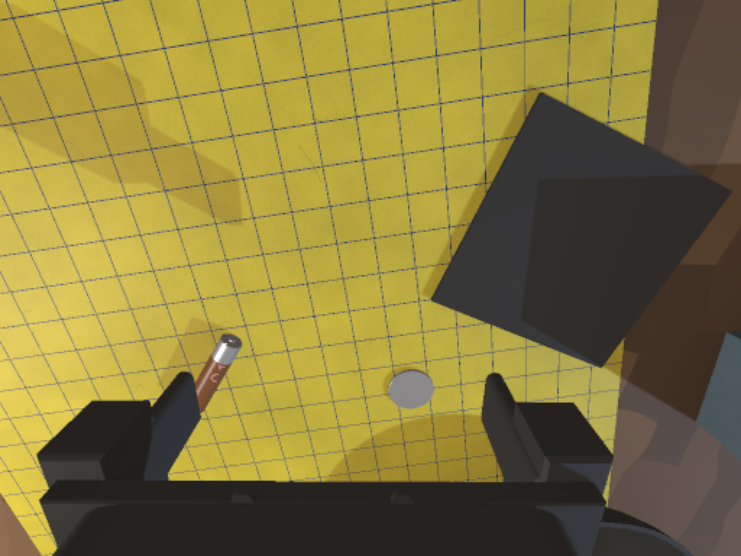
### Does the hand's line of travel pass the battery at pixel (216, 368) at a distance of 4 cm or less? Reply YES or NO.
NO

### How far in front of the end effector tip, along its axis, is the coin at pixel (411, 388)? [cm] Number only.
5.6

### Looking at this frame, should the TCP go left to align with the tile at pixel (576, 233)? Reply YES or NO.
NO

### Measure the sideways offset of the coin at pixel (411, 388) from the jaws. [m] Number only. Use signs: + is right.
0.031

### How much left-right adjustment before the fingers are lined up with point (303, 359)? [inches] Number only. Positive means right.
-0.9

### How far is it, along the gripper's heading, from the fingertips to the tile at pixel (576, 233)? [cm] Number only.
5.6

